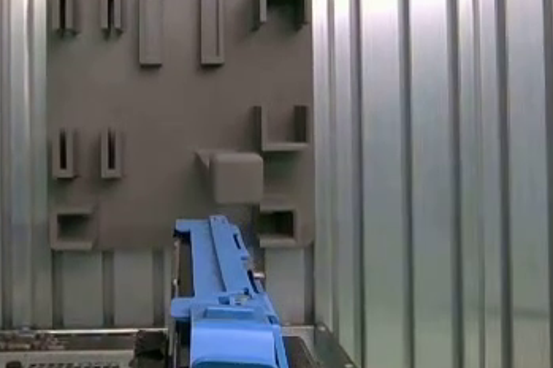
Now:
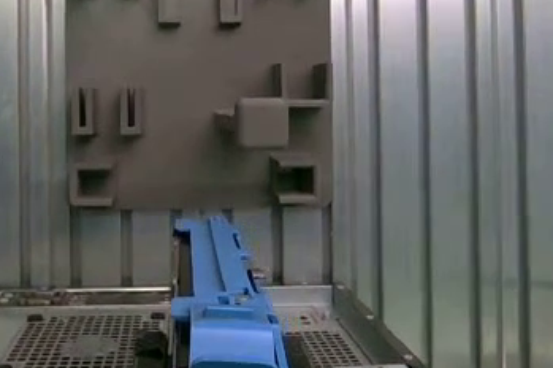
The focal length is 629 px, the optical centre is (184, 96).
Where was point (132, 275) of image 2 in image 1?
[114, 314]
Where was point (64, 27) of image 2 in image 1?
[45, 67]
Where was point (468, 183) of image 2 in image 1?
[450, 222]
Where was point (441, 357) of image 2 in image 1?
out of view
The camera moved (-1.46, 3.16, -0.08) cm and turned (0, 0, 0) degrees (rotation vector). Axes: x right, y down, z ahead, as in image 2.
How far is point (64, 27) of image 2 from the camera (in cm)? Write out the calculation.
Match in image 1: (45, 67)
Lens distortion: small
With the camera's turn undone = (45, 67) rotated by (0, 0, 0) degrees = (45, 67)
Disparity in y = 67 - 27 = 40 px
Pixels from centre = 67 - 96 = -29 px
Depth = (focal length × move down - pixels from centre × move ahead) / disparity = (629 × 3.16 - (-29) × (-0.08)) / 40 = (1987.64 - 2.32) / 40 = 1985.32 / 40 = 49.6 cm
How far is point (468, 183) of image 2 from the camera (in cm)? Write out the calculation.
Match in image 1: (450, 222)
Lens distortion: small
With the camera's turn undone = (450, 222) rotated by (0, 0, 0) degrees = (450, 222)
Disparity in y = 222 - 183 = 39 px
Pixels from centre = 222 - 96 = 126 px
Depth = (focal length × move down - pixels from centre × move ahead) / disparity = (629 × 3.16 - 126 × (-0.08)) / 39 = (1987.64 - (-10.08)) / 39 = 1997.72 / 39 = 51.2 cm
